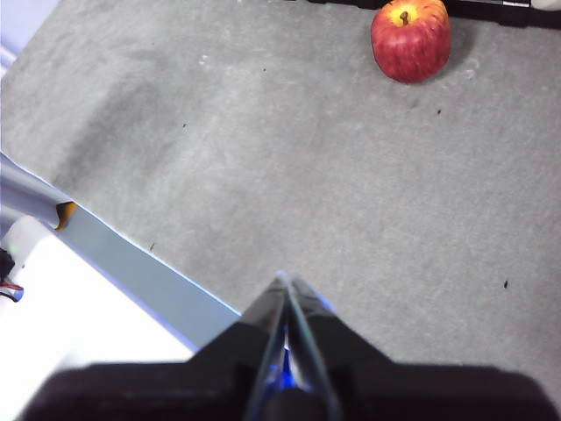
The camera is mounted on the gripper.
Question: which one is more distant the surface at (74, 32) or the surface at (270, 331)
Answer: The surface at (74, 32).

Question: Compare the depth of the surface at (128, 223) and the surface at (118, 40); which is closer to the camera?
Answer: The surface at (128, 223).

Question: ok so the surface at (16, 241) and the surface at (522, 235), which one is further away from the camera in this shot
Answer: The surface at (16, 241).

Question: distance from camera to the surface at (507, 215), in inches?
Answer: Roughly 12 inches.

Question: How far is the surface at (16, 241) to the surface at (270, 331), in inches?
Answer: Roughly 23 inches.

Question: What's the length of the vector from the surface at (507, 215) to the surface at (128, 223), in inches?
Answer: Roughly 15 inches.

